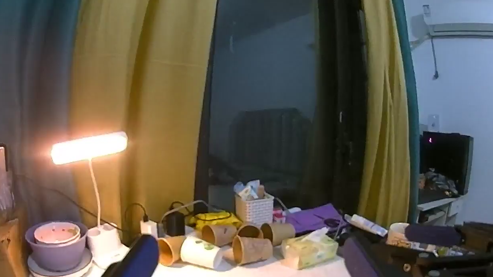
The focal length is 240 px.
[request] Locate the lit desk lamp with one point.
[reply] (90, 149)
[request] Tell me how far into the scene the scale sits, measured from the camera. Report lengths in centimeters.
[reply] not in view
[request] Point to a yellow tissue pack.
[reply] (309, 251)
